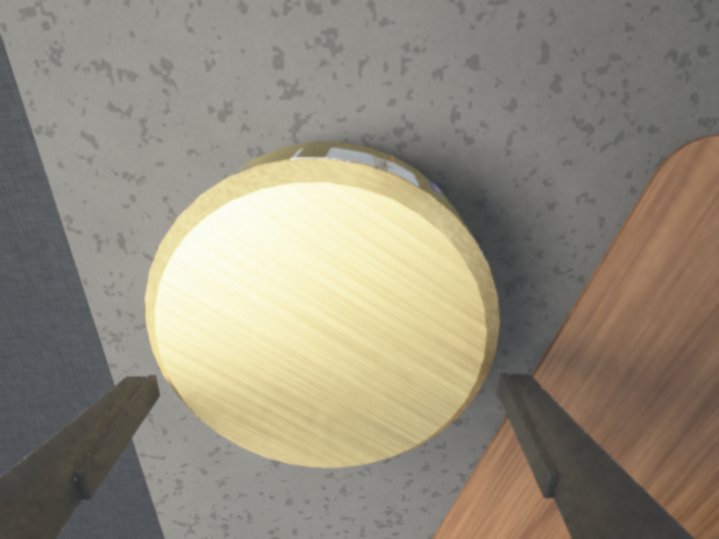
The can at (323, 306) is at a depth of 10.0cm.
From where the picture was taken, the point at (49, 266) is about 116.8cm away.
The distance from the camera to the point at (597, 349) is 14.2cm.
